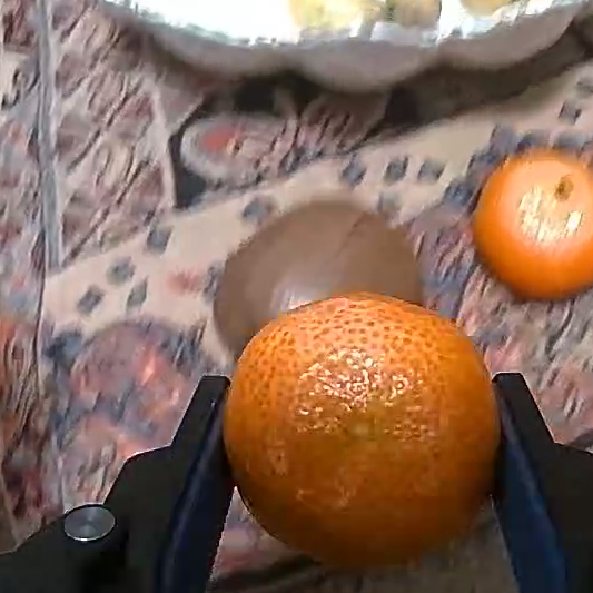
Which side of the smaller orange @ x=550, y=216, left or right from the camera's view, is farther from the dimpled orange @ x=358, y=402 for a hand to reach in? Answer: right
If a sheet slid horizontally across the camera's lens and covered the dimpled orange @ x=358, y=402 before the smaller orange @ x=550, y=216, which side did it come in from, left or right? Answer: left
